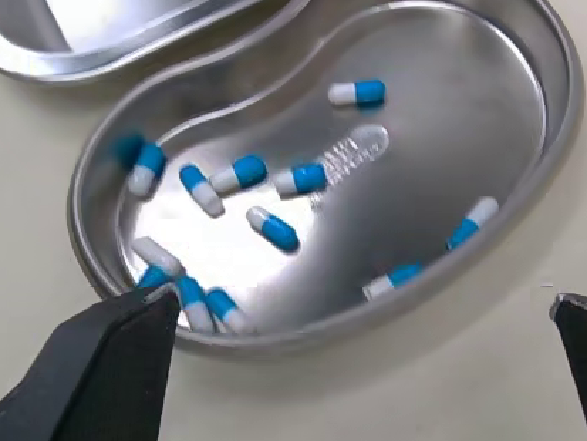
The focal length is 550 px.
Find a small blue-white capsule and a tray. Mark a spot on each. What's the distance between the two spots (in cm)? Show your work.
Small blue-white capsule: pixel (147, 171), depth ≈ 19.8 cm
Tray: pixel (475, 59), depth ≈ 21.2 cm
Difference across the image ≈ 13.1 cm
Depth difference = 21.2 - 19.8 = 1.4 cm
Total distance = √(difference across the image² + depth difference²) = √(13.1² + 1.4²) = 13.2 cm
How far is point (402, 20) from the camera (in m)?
0.218
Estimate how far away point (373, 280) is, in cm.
18.0
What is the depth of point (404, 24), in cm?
21.8
